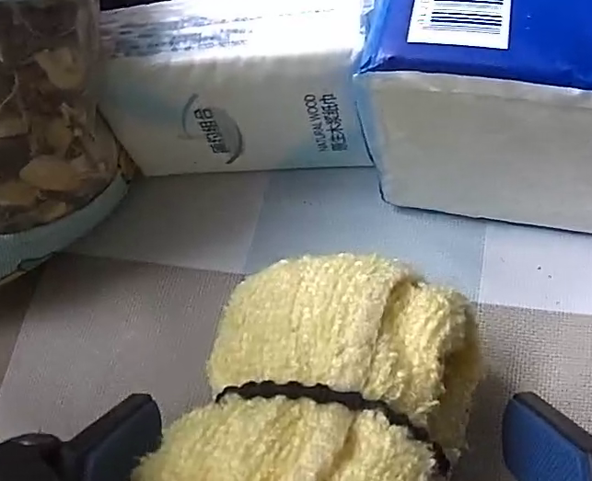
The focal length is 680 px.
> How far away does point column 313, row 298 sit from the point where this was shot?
Estimated at 118 mm.
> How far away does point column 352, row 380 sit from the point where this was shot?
Estimated at 109 mm.
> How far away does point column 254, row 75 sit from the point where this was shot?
Estimated at 153 mm.
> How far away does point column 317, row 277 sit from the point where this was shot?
Estimated at 120 mm.
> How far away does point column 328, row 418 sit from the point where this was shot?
Estimated at 104 mm.
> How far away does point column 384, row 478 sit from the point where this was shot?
Estimated at 100 mm.
